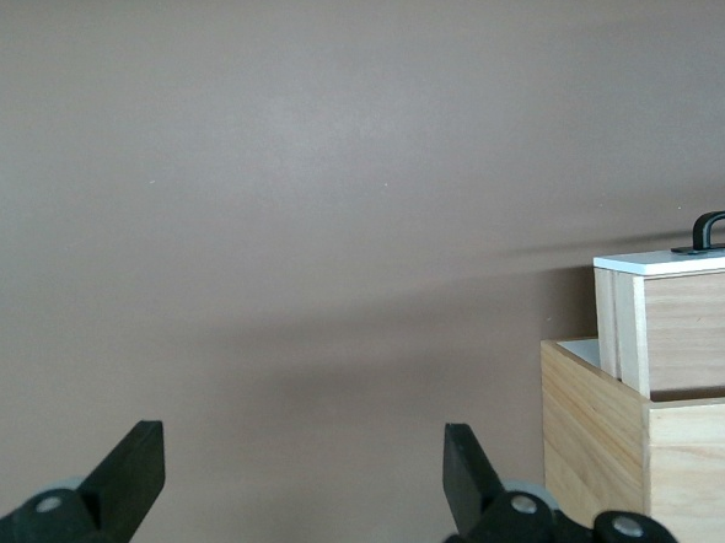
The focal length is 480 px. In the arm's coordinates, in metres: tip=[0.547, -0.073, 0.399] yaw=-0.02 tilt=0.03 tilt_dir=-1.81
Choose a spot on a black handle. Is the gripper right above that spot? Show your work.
Black handle: at (702, 230)
Spot straight below the gripper: (329, 265)
Offset right in the image ≈ 0.342 m
Offset up in the image ≈ 0.044 m
Image right, in the arm's axes = (cos(yaw), sin(yaw)) = (cos(-0.02), sin(-0.02)) = (1.000, -0.020)
Image up, in the arm's axes = (-sin(yaw), cos(yaw)) = (0.020, 1.000)
Move = offset right × image right + offset up × image up = 0.342 × (1.000, -0.020) + 0.044 × (0.020, 1.000) = (0.343, 0.037) m
Target = tip + move = (0.547, -0.073) + (0.343, 0.037) = (0.890, -0.036) m
Distance to move = √(0.343² + 0.037²) = 0.345 m
Lined up (within 0.02 m)? 0.345 ≥ 0.02, so no
